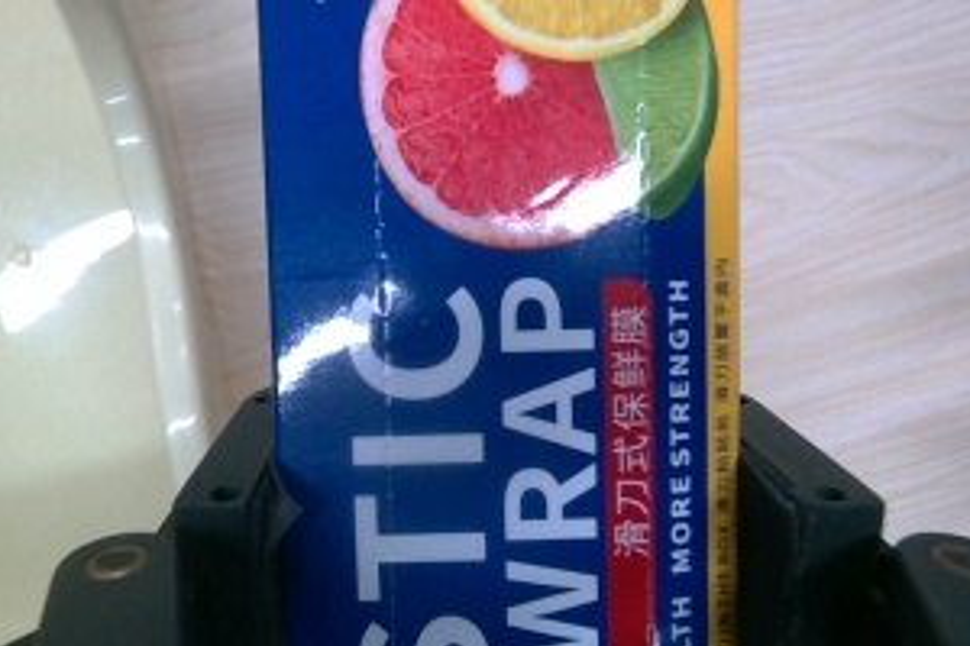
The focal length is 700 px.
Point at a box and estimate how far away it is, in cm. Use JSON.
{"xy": [502, 143], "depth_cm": 7.7}
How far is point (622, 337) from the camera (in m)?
0.079
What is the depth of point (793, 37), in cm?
33.4
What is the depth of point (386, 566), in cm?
8.0
